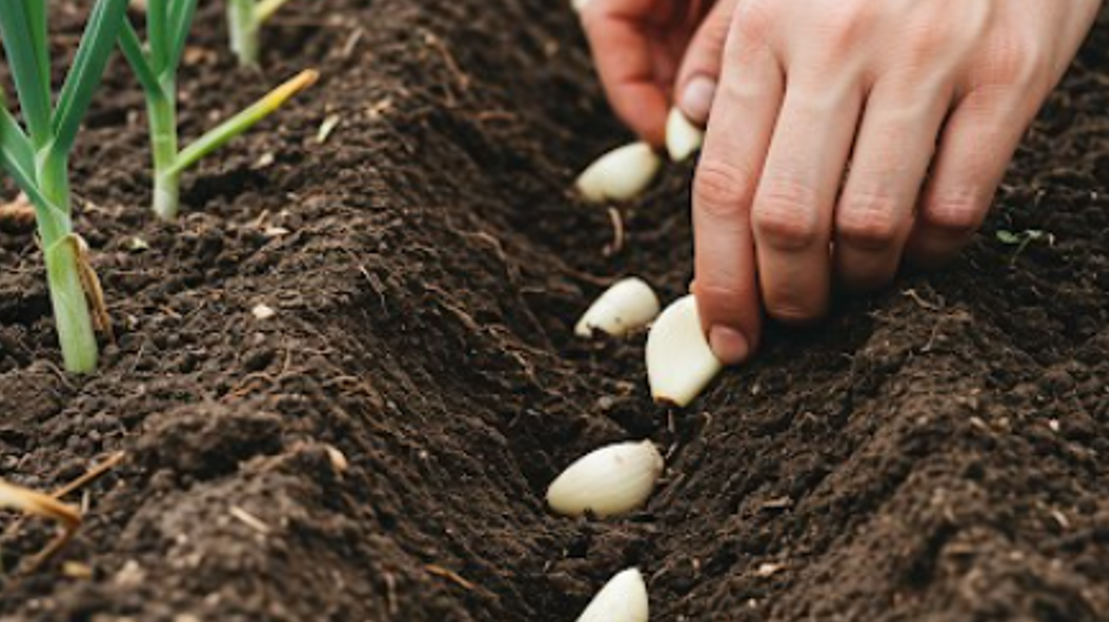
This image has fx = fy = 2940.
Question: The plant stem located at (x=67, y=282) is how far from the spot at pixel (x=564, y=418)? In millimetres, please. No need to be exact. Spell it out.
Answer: one hundred thirty-nine millimetres

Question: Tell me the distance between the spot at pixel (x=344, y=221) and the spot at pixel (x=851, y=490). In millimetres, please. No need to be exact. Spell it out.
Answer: one hundred seventy-one millimetres

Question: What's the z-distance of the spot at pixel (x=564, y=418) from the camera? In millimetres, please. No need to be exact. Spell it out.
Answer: seven hundred seventy-one millimetres

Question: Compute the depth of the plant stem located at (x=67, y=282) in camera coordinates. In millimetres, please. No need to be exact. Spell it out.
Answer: seven hundred nine millimetres

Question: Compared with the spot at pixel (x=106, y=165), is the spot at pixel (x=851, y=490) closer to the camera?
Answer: yep

